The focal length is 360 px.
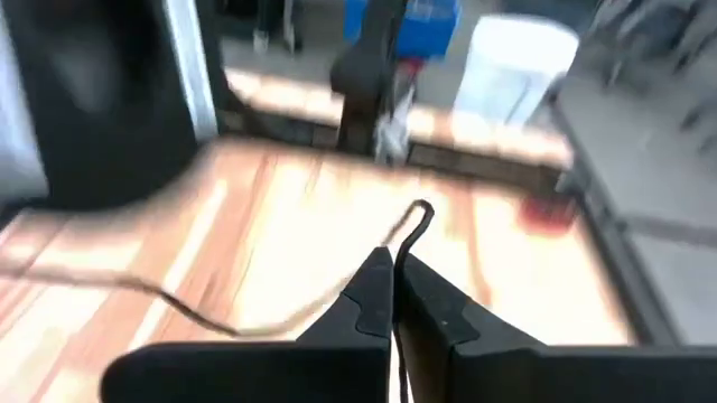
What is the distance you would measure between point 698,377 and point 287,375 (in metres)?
0.041

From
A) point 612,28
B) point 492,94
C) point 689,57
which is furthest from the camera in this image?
point 689,57

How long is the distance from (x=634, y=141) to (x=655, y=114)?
1.860 ft

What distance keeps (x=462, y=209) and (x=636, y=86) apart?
335.0 cm

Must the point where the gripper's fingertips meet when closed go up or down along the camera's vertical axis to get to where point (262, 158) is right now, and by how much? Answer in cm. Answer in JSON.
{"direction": "up", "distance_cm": 8.5}

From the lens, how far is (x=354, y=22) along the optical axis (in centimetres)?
179.3

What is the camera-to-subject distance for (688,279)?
5.180 ft

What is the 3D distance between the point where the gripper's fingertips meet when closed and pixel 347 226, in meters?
0.362

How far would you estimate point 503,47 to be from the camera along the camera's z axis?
4.686 ft

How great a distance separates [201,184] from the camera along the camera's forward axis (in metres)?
0.478

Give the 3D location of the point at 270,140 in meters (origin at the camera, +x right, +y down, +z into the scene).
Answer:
(-0.135, -0.095, 0.547)

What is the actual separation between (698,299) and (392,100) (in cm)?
178.6

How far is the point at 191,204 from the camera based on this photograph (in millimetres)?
452

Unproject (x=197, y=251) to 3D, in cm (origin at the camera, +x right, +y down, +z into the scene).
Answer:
(-18.4, 5.4, 40.9)

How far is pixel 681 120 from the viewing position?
8.704 ft

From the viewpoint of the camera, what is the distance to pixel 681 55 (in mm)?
3302

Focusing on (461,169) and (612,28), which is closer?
(461,169)

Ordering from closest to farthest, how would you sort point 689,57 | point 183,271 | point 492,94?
point 183,271, point 492,94, point 689,57

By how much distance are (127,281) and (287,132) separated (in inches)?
11.20

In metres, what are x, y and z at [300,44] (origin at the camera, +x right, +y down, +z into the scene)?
(-0.385, -1.033, 2.343)

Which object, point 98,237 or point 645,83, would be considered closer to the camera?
point 98,237

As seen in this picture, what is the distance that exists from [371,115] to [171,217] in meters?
0.292

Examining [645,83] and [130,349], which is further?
[645,83]

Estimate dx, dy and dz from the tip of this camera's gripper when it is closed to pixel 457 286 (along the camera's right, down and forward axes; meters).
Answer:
(0.106, 0.080, 0.327)

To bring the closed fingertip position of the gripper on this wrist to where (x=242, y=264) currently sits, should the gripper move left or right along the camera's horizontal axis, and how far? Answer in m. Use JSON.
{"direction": "left", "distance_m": 0.143}

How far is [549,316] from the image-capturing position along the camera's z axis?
42.7 centimetres

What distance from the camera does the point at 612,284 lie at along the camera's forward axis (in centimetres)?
47.5
